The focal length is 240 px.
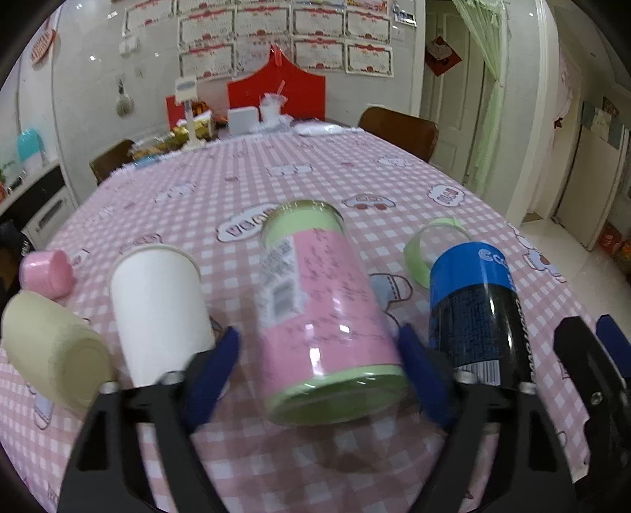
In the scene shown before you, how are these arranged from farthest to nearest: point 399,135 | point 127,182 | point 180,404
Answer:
1. point 399,135
2. point 127,182
3. point 180,404

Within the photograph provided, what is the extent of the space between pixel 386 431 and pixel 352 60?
1410mm

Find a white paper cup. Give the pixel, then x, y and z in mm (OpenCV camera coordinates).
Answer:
(161, 311), at (-82, 25, 107)

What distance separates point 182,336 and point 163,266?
0.047m

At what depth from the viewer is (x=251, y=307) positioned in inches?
7.19

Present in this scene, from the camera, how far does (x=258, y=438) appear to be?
0.359 ft

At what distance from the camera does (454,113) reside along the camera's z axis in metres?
1.567

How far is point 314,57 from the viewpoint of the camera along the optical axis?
2.866 feet

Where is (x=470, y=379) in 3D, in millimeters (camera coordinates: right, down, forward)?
(55, 41, 67)

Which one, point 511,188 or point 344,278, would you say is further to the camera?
point 511,188

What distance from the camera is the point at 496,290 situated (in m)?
0.105

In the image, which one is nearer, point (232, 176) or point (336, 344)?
point (336, 344)

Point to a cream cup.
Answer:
(51, 355)

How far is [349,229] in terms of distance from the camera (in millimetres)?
265

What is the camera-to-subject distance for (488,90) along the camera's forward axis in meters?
1.207

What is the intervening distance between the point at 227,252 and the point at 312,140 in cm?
47.5

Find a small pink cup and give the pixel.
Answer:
[47, 272]

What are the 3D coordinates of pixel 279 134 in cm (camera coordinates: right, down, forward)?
(-11.5, -38.9, 65.0)

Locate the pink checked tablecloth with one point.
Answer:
(275,169)

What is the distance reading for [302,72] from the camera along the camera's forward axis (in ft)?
2.505

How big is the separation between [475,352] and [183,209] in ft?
1.183
